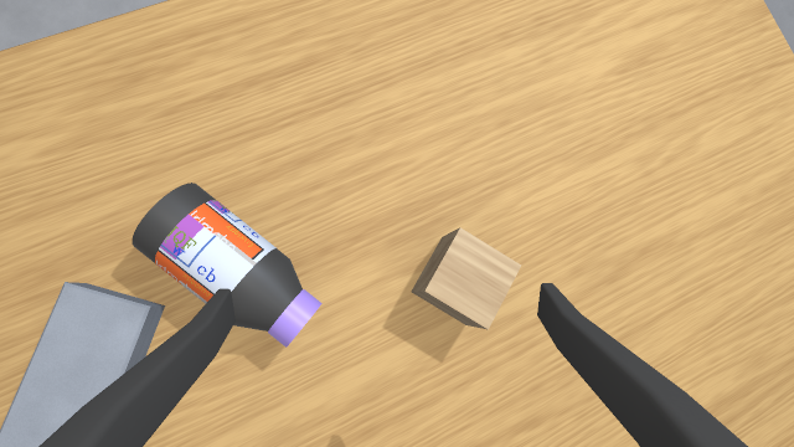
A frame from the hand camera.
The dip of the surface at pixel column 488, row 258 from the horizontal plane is 0 degrees.
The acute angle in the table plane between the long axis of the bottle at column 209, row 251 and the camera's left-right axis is 38 degrees.
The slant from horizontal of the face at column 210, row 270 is 15 degrees.
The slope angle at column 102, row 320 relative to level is 0 degrees.
